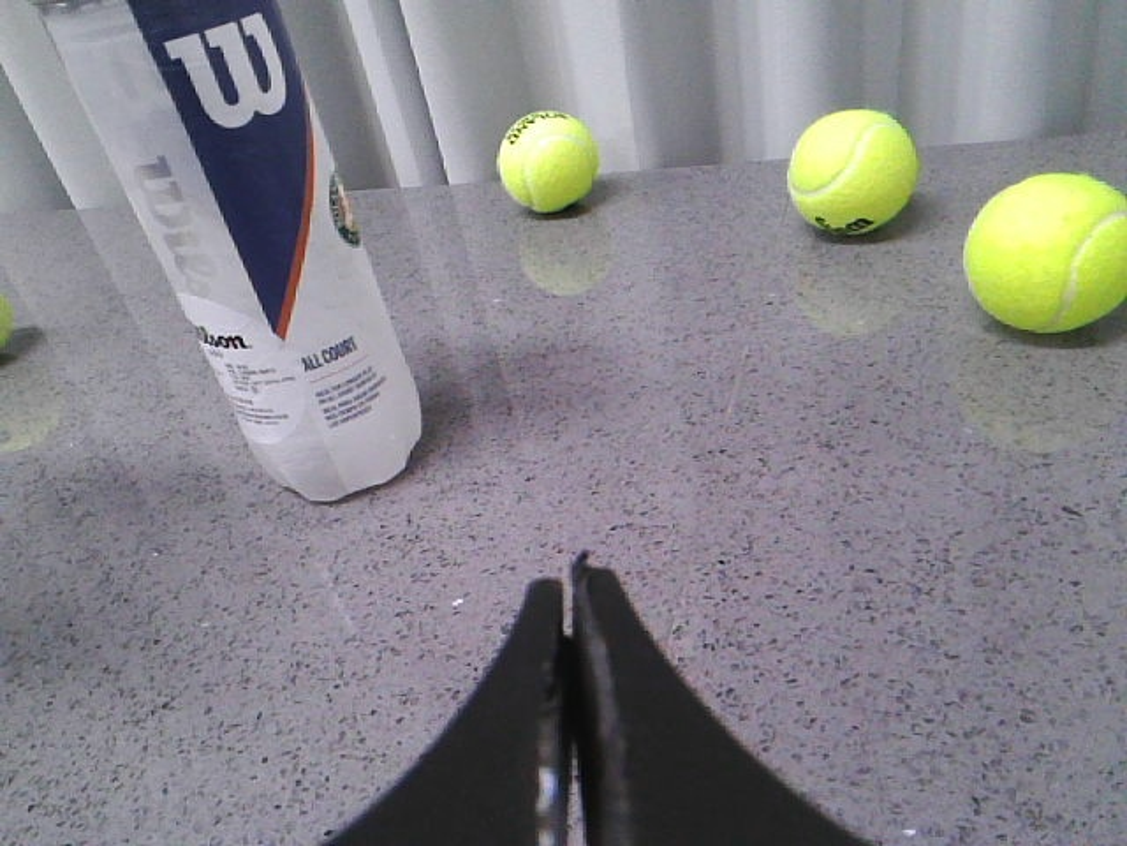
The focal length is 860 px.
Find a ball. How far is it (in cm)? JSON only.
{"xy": [1046, 238], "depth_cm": 35.0}
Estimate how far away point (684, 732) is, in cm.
7.6
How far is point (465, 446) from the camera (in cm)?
39.3
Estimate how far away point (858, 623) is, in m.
0.274
